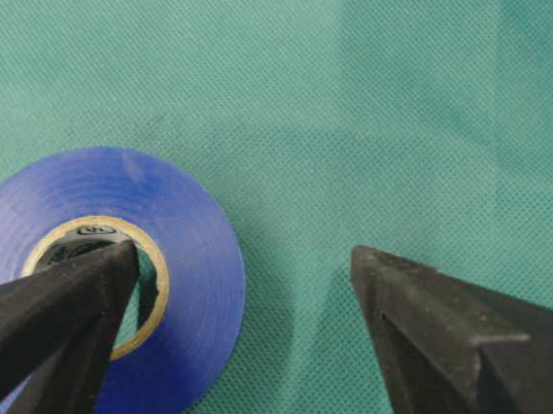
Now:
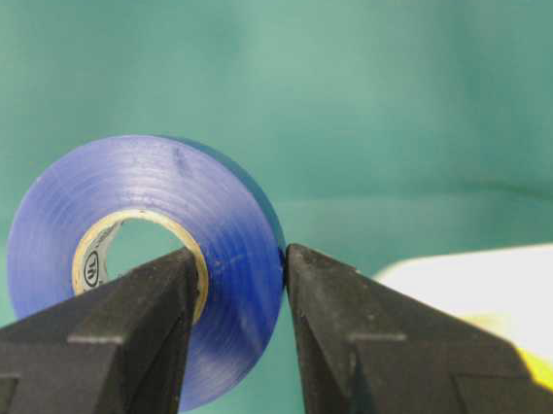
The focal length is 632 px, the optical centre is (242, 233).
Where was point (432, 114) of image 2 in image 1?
out of view
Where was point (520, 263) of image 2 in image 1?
out of view
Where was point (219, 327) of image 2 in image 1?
moved
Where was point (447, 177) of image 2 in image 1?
out of view
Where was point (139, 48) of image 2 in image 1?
out of view
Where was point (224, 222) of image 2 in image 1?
moved
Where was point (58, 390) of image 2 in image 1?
on the gripper
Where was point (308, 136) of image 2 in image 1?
out of view
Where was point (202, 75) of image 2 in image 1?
out of view
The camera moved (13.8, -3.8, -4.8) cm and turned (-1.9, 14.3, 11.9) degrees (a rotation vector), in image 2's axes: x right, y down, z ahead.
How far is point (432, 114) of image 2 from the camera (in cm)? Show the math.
Same point in image 1: out of view, so can't triangulate
Depth by eye ≈ 28.9 cm
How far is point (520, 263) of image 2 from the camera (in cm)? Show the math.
Same point in image 1: out of view, so can't triangulate
Depth by eye ≈ 28.1 cm
